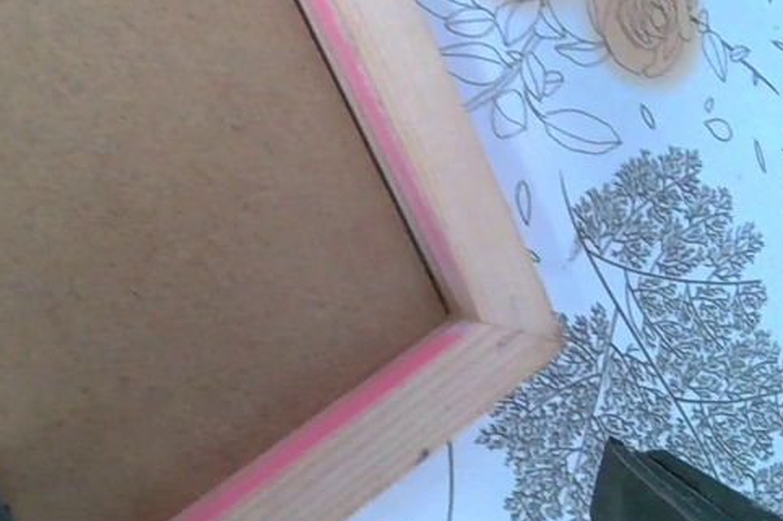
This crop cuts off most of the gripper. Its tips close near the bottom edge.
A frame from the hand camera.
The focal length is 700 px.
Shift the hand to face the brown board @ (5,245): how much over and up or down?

left 0.041 metres / up 0.033 metres

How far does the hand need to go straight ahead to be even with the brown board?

about 0.014 metres

